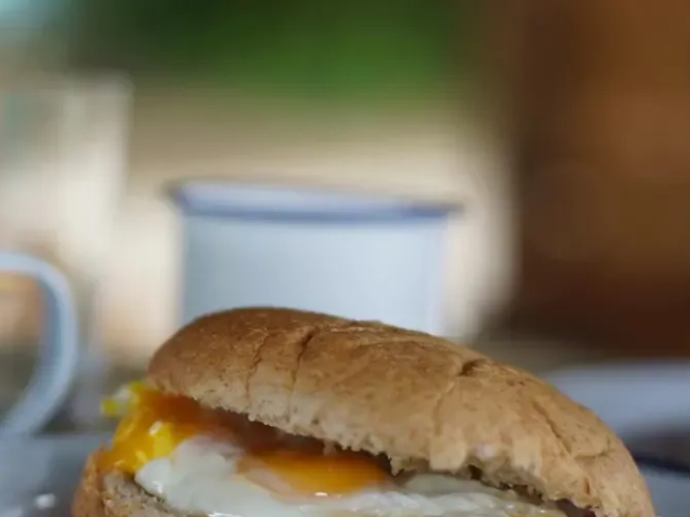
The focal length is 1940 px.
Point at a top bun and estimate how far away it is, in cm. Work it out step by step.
Location: (408, 405)
Opposite edges: (173, 337), (641, 478)
Size in the image = sqrt((641 - 173)^2 + (478 - 337)^2) = 489 px
Actual size: about 9.8 cm
Distance = focal length * actual size / size in the image = 1940 * 9.8 / 489 = 38.9 cm
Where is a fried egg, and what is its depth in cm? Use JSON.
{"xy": [303, 485], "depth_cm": 39.3}
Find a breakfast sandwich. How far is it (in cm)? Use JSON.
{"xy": [354, 487], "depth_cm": 39.2}
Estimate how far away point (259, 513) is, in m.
0.39
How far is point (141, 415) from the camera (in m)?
0.42
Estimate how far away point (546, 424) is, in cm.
38.9
